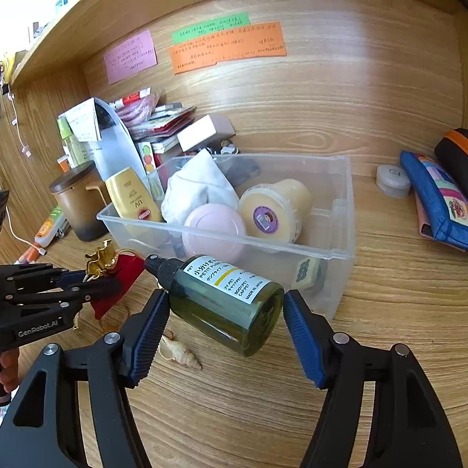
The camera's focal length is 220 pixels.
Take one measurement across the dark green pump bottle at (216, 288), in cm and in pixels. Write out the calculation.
Real span ≈ 3.6 cm
Opposite edges: (200, 330), (227, 263)
Apparent span = sqrt((227 - 200)^2 + (330 - 263)^2) = 72 px
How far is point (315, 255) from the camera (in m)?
0.126
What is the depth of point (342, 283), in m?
0.130
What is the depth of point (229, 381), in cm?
14.3
